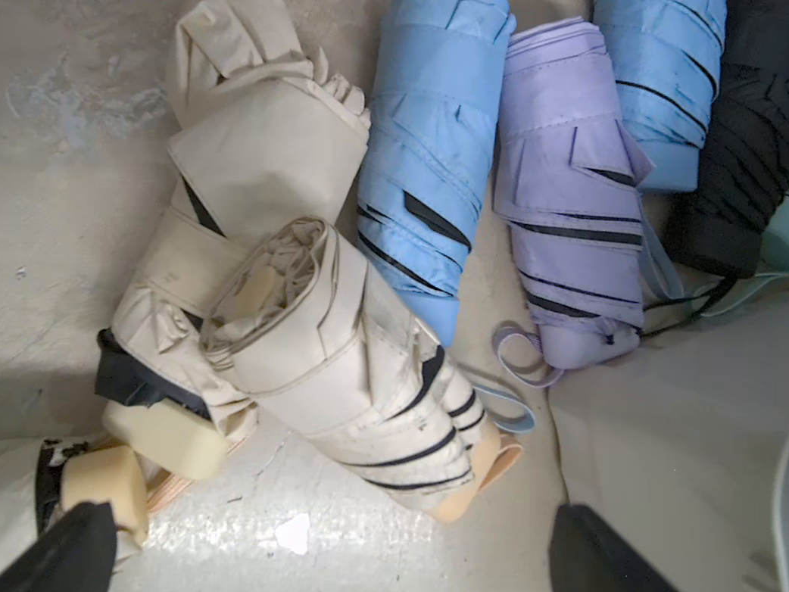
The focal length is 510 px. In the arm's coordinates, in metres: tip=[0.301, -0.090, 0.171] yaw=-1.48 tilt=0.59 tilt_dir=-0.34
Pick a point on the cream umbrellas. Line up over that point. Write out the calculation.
Cream umbrellas: at (325, 350)
Spot straight below the gripper: (275, 419)
Error right in the image: about 0.013 m
Error up in the image: about 0.023 m
Image right, in the arm's axes = (cos(yaw), sin(yaw)) = (cos(-1.48), sin(-1.48)) = (0.091, -0.996)
Image up, in the arm's axes = (-sin(yaw), cos(yaw)) = (0.996, 0.091)
Move = error right * image right + error up * image up = 0.013 * (0.091, -0.996) + 0.023 * (0.996, 0.091) = (0.024, -0.011) m
New position = tip + move = (0.301, -0.090) + (0.024, -0.011) = (0.325, -0.101) m
Distance to move = sqrt(0.024^2 + (-0.011)^2) = 0.026 m
Lined up already (within 0.02 m)? 0.026 >= 0.02, so no
